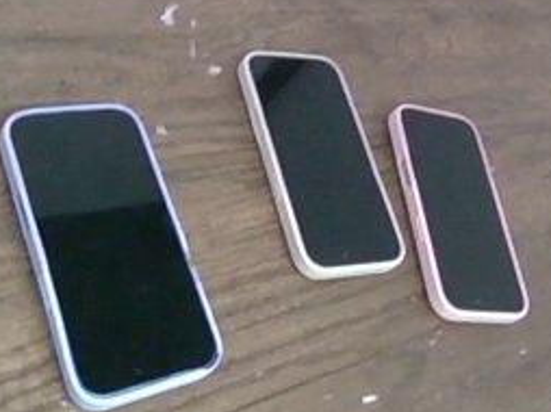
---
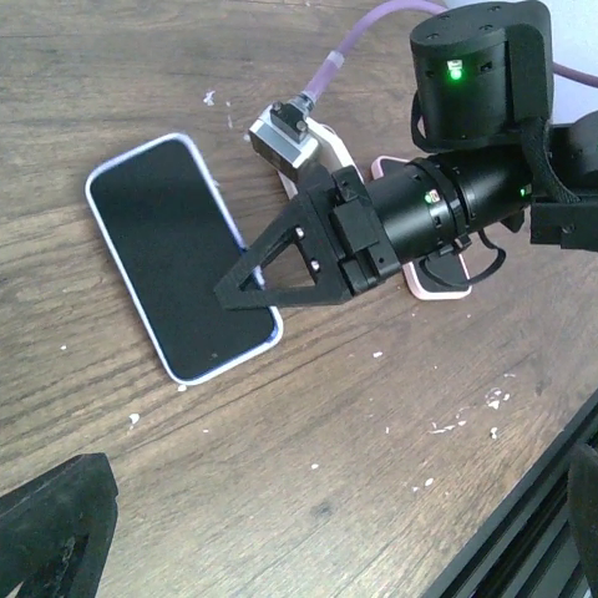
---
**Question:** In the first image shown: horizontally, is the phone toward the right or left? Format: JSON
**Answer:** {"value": "left"}

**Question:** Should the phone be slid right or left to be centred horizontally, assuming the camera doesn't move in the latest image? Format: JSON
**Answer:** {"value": "right"}

